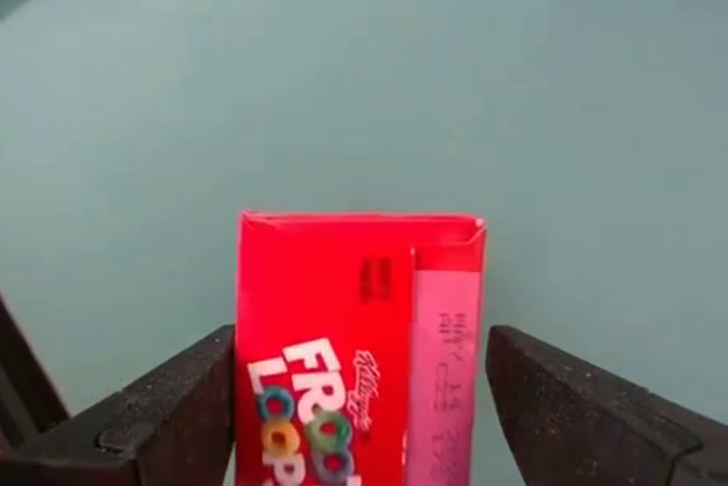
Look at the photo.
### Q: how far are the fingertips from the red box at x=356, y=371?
2.2 cm.

